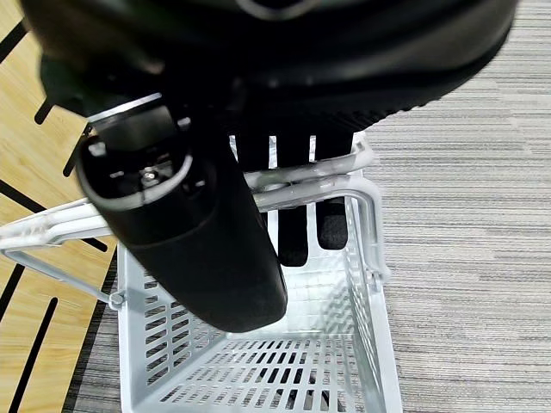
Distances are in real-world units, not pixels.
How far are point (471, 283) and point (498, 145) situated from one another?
44.8 centimetres

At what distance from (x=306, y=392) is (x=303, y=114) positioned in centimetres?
29.8

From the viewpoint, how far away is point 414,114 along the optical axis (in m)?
0.852

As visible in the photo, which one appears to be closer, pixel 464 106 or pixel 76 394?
pixel 76 394

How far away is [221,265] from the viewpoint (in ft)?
0.230

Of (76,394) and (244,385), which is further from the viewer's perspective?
(76,394)

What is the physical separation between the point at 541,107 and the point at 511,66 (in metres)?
0.222

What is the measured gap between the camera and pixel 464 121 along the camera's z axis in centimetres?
80.9

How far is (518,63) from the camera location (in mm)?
909

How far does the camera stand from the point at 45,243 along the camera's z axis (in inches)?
5.99

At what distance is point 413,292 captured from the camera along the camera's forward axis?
0.584 metres

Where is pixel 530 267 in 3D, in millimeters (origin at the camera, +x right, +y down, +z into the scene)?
(579, 119, 576)

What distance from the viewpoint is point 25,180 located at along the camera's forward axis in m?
0.399

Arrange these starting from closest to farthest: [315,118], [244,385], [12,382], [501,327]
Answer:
1. [315,118]
2. [244,385]
3. [12,382]
4. [501,327]

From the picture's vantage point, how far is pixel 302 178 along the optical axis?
0.095 metres

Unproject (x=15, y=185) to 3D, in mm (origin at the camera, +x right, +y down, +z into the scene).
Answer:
(-390, -44, 385)

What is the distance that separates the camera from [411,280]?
598mm

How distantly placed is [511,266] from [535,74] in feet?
2.495

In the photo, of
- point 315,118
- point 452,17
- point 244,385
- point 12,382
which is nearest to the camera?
point 452,17

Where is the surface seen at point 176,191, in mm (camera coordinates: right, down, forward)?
(-20, -5, 54)

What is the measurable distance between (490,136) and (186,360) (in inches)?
38.20

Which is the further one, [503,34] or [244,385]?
[244,385]

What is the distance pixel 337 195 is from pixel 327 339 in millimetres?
351
